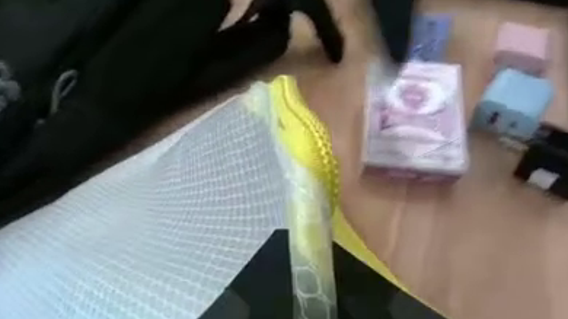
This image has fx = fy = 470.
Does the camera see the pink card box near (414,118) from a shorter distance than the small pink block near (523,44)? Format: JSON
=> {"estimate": true}
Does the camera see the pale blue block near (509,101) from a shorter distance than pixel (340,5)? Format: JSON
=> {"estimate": true}
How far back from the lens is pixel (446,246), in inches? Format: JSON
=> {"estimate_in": 11.3}
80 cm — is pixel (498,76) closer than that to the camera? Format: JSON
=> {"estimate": true}
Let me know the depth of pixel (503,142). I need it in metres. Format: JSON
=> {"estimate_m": 0.347}
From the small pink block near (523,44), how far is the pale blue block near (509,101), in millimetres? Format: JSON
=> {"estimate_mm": 77}
